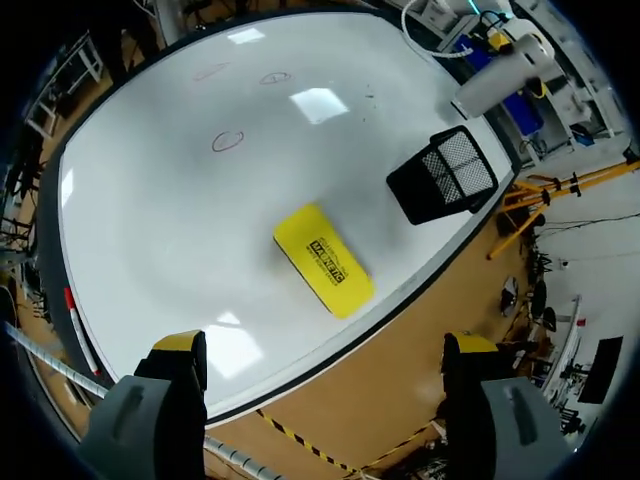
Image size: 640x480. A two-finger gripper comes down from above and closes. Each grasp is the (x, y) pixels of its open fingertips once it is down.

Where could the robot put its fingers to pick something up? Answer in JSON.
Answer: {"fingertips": [[294, 284], [348, 242]]}

